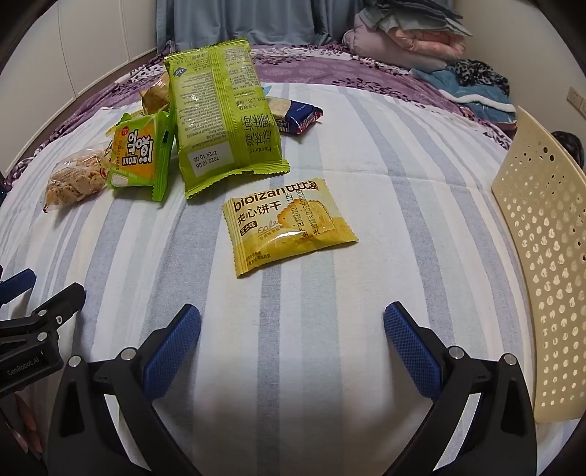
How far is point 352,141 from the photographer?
0.20 metres

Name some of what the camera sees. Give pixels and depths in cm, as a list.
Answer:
- dark blue cracker pack (297, 115): 19.2 cm

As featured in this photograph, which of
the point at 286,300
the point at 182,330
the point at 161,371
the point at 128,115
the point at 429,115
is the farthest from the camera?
the point at 429,115

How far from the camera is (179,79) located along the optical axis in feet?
0.41

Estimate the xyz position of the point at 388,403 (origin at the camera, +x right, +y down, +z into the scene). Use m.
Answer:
(0.047, 0.080, 0.083)

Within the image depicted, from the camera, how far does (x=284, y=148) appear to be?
0.19m

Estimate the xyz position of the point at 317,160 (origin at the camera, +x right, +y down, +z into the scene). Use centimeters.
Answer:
(2.1, -6.8, 18.0)

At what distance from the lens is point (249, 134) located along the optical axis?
0.14 meters

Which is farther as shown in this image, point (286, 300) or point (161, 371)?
point (286, 300)

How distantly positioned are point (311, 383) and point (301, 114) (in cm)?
21.8

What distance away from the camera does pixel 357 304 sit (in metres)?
0.11

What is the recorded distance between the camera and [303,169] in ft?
0.56

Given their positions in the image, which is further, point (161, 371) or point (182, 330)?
point (182, 330)

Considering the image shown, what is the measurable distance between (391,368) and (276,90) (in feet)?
1.32

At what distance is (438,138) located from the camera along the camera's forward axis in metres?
0.24

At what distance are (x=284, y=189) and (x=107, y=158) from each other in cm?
18.8

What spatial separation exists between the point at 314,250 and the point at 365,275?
0.109 feet

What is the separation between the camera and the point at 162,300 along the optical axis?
11.1cm
